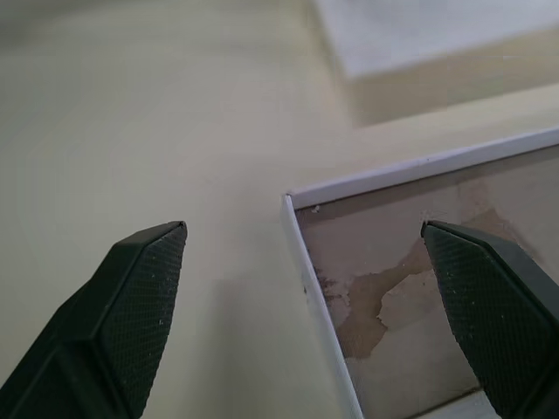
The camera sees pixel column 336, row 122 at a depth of 17.8 cm.
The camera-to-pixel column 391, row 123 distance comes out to 17.9 cm.
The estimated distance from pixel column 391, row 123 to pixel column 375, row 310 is 10.0 cm.
